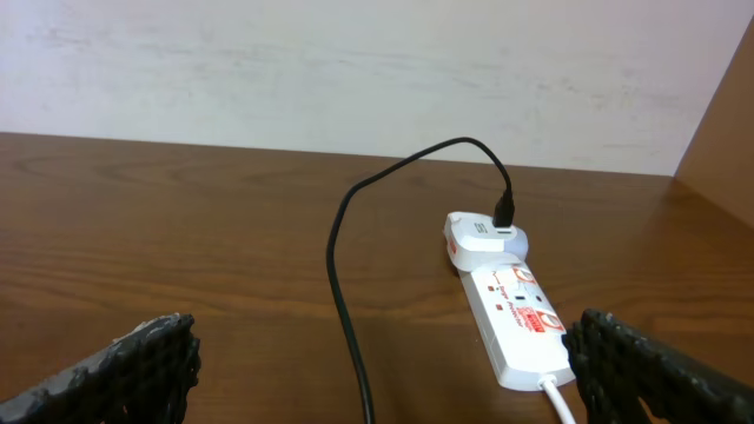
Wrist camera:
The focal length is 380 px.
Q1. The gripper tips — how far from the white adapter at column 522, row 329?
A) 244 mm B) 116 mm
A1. A

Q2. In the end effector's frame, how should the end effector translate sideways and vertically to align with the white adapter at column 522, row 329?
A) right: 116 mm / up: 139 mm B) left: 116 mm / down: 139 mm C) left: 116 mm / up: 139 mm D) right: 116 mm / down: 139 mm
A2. D

